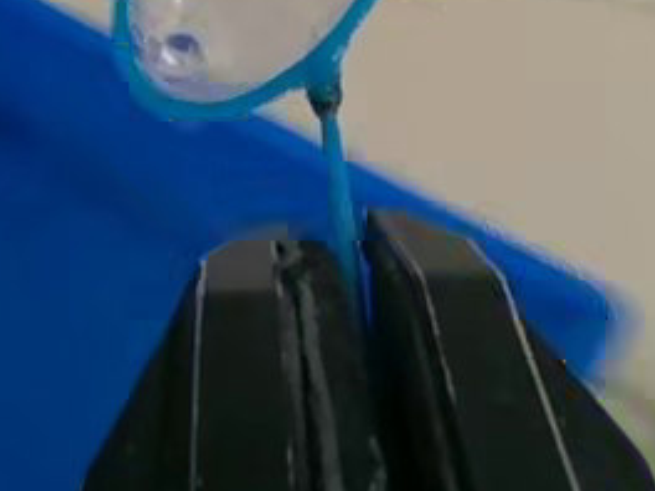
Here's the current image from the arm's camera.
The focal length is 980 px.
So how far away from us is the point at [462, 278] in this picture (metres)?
0.075 metres
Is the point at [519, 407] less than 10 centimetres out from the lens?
yes
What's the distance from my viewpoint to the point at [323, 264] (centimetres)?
7.8 centimetres
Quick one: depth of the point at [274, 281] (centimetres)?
7.4 centimetres
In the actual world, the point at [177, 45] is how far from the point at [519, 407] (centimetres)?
12.8 centimetres
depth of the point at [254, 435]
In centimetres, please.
6.1 centimetres
